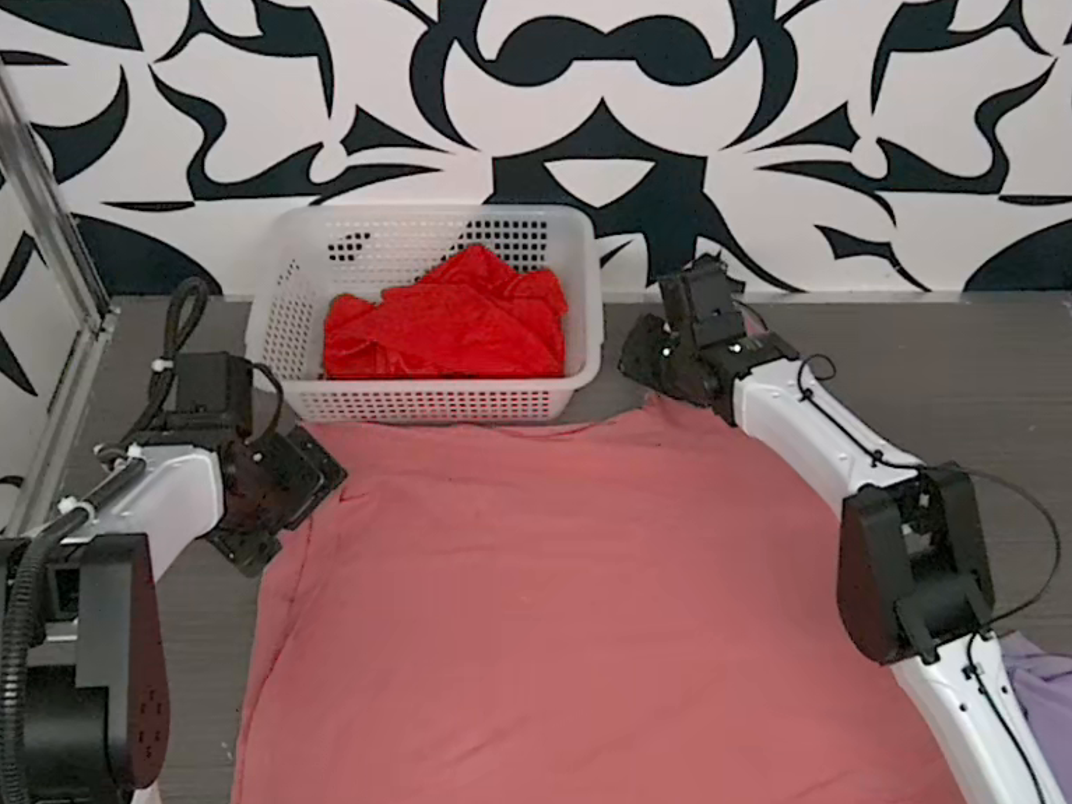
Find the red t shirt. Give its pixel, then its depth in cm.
(474, 312), 114.3 cm
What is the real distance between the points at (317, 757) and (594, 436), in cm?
41.7
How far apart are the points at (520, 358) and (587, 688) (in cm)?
36.3
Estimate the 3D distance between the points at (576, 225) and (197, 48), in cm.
42.8
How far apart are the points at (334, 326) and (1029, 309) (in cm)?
80.9
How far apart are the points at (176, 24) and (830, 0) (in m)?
0.62
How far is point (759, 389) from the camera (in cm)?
86.3
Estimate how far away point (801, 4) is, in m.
1.01
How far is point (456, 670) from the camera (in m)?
0.94
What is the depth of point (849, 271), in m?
1.24
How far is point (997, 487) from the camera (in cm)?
71.8
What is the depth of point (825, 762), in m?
0.88
